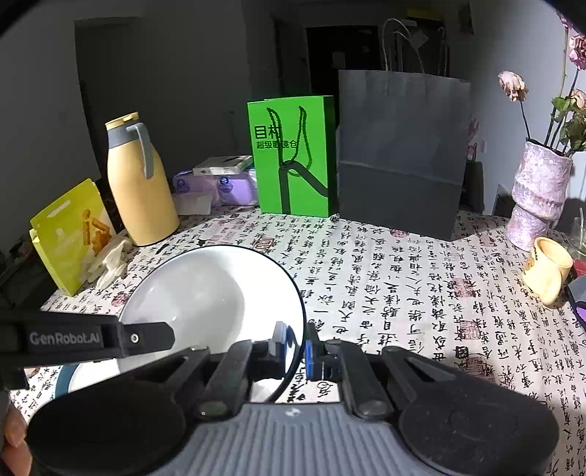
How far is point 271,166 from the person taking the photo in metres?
0.615

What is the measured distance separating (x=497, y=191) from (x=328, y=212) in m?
1.371

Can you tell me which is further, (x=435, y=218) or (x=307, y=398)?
(x=435, y=218)

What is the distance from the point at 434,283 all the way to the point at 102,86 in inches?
133.13

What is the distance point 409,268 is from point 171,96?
126.13 inches

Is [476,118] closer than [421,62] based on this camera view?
Yes

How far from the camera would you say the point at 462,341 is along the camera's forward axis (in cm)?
33.2

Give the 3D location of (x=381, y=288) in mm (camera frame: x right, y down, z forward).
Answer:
(146, 41, 440)

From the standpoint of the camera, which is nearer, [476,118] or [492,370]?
[492,370]

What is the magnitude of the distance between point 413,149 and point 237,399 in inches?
21.18

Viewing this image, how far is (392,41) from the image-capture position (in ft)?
7.319

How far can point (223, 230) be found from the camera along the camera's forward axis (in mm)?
643

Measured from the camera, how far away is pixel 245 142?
110.79 inches

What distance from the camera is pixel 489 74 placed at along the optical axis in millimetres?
1170

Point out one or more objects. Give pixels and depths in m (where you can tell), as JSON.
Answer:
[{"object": "yellow thermos jug", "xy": [141, 187], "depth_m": 0.543}, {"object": "yellow mug", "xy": [548, 271]}, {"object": "mottled purple vase", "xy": [537, 194]}, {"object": "white glove", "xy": [110, 266], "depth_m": 0.521}, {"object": "small box", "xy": [223, 167], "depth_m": 0.658}, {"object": "yellow snack pouch", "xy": [71, 234], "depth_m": 0.476}]

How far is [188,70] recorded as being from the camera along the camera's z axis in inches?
89.50

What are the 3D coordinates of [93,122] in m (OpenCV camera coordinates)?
(-2.146, -1.512, 2.013)

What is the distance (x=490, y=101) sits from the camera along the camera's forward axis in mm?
1255
